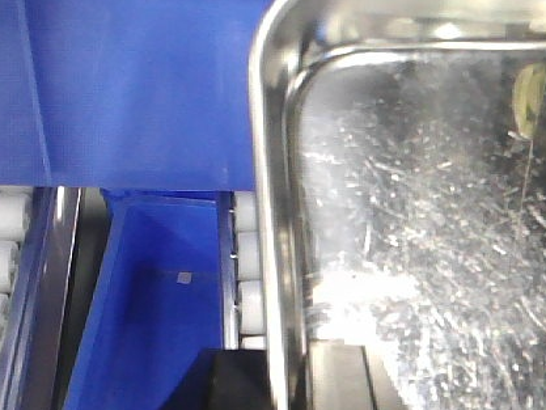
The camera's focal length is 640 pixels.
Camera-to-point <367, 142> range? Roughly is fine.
6 in
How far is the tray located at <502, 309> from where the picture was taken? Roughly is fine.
6 in
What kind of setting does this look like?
It looks like a work or storage area with roller rails and blue container-like surfaces.
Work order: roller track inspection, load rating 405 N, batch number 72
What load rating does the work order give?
405 N
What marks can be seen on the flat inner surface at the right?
Many fine scratches and bright specks
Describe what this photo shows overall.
A shiny metal tray or pan with a raised rim fills the right side, and bright blue surfaces fill much of the left. Metal rails with white rollers run up the picture at the lower left. Dark and pale blocky parts, probably the gripper, are at the bottom edge.
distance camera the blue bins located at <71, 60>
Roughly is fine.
12 in
